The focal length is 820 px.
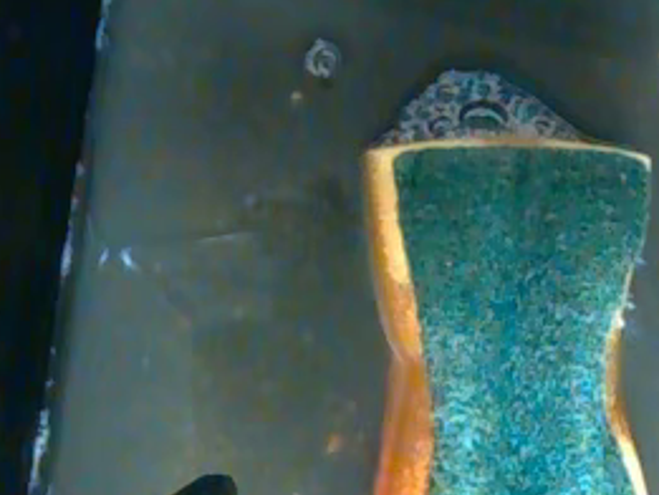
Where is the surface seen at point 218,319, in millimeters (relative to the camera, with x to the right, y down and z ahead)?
(-21, 15, 176)

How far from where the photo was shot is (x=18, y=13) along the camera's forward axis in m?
0.150

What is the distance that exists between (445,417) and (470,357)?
1.2 cm

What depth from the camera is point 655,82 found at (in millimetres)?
172

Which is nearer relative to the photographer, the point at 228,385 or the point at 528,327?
the point at 528,327

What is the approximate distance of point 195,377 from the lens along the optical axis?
0.177 metres

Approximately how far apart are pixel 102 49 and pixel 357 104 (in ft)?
0.165

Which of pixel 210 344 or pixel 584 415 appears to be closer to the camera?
pixel 584 415

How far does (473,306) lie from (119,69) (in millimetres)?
85

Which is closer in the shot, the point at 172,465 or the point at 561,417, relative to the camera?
the point at 561,417

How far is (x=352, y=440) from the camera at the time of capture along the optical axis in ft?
0.580

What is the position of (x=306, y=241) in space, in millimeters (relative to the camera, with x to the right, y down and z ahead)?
(-4, -1, 176)

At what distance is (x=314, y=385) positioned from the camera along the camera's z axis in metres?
0.176

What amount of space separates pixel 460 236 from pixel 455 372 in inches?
0.97

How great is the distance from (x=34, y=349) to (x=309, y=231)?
5.5cm

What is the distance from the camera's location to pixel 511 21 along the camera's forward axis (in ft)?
0.568

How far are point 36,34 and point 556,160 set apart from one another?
0.093 meters

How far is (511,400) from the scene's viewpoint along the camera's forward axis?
148 millimetres

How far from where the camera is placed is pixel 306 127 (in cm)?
17.5

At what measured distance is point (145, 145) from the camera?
0.575 ft

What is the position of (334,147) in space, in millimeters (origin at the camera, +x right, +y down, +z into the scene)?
(2, -21, 175)
